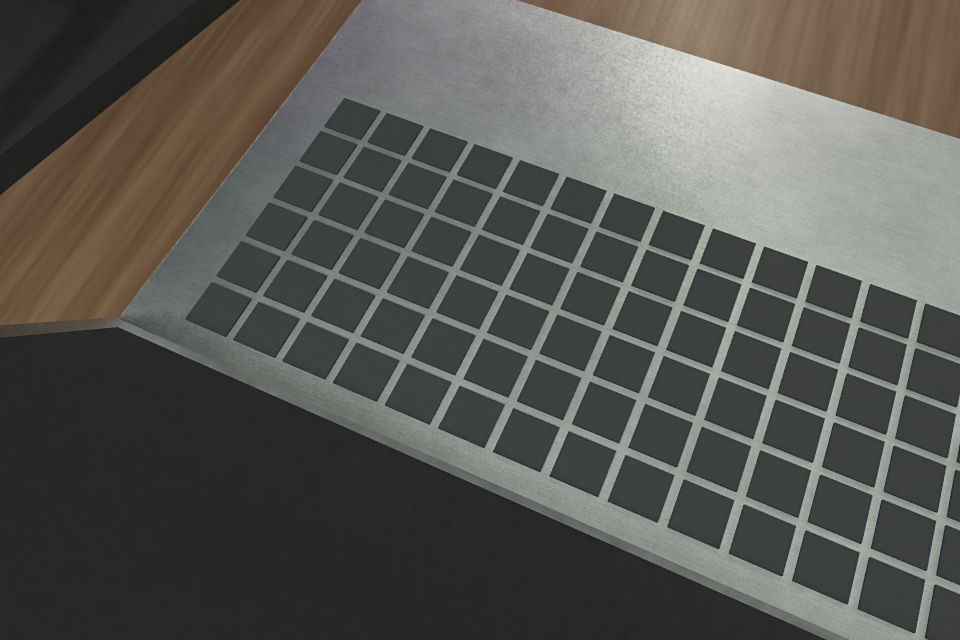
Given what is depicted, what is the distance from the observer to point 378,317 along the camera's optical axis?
0.933 ft

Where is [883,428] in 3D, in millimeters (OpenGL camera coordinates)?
(128, -34, -266)

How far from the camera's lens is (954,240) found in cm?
30.3

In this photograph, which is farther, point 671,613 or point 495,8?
point 495,8

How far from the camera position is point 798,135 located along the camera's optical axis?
327mm

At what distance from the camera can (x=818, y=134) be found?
0.33 metres

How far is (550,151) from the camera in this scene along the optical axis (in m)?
0.32

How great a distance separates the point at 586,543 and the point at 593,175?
5.67 inches

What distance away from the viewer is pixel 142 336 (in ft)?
0.90

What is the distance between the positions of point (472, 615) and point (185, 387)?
11.6 cm

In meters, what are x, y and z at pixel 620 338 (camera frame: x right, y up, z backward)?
(0.047, -0.006, -0.282)

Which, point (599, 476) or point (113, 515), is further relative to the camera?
point (599, 476)

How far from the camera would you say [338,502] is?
0.656 feet

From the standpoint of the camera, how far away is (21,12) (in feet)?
1.16

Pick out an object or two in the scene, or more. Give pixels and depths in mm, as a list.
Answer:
- laptop [512, 364]: 276 mm

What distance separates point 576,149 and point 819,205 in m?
0.09

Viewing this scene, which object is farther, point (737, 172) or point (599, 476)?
point (737, 172)

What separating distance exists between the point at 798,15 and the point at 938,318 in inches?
6.51
